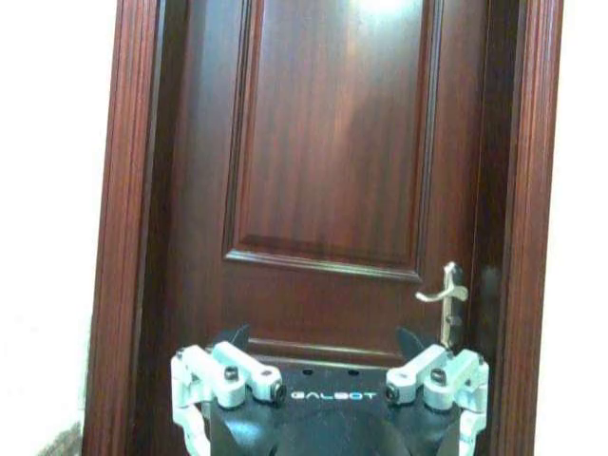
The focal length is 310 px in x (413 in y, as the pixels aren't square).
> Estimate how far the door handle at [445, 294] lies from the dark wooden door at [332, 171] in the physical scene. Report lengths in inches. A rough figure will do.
13in
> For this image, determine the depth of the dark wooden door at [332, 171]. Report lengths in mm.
680mm
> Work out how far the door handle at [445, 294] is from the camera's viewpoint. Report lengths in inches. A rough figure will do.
27in
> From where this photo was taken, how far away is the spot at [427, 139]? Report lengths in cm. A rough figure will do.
70cm
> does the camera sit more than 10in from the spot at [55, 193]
yes
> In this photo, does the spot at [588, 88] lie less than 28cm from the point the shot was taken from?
no
